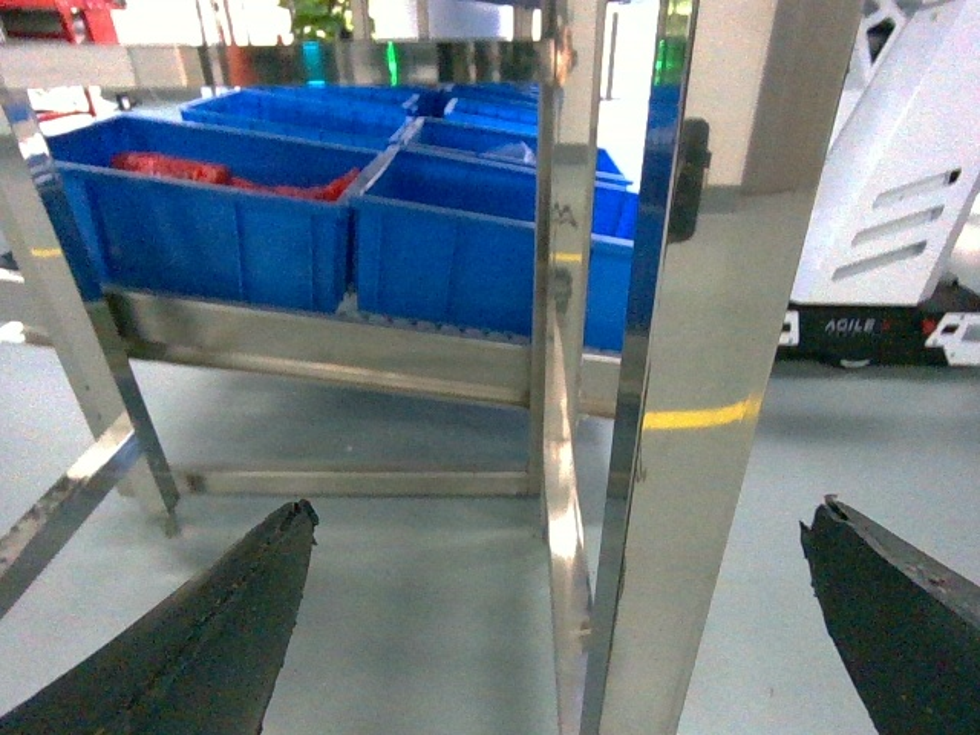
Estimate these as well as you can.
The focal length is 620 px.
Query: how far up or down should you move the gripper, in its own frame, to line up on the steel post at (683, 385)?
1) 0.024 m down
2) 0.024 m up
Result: 1
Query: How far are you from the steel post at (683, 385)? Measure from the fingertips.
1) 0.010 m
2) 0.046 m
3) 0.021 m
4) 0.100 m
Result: 4
